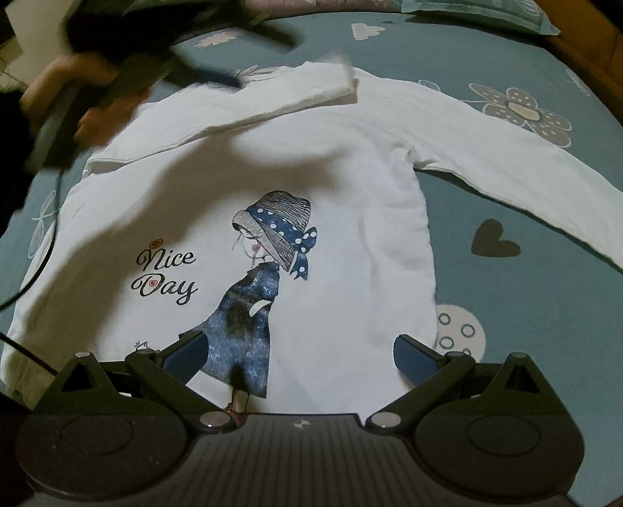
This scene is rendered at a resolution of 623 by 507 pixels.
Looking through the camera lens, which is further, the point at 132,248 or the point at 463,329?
the point at 132,248

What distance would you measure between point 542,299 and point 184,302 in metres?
0.263

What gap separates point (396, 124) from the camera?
253 mm

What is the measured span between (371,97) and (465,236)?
0.206 m

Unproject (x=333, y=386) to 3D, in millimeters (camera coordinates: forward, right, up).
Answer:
(157, 19, -68)

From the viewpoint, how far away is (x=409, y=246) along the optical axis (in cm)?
19.0

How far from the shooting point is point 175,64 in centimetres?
16.4

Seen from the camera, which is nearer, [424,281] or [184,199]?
[424,281]

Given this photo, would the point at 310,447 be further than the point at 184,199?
No

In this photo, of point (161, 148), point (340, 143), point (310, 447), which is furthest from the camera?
point (161, 148)

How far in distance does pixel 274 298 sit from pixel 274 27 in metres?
0.171

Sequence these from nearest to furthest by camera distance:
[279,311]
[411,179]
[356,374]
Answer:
1. [356,374]
2. [279,311]
3. [411,179]

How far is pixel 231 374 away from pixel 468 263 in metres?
0.175

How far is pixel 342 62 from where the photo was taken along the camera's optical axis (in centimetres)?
35.7

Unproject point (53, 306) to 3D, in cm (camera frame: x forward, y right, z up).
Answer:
(22.7, -27.0, -4.1)

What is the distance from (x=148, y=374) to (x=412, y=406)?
7.6 cm

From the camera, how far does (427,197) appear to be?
0.208 meters

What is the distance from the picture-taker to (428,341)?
6.21 inches

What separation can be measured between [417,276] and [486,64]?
456 millimetres

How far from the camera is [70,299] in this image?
226 millimetres

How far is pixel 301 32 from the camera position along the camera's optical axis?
0.478 meters

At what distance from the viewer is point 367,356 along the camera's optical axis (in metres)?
0.162

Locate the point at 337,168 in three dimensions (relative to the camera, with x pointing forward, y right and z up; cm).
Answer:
(23.7, 3.2, 8.6)
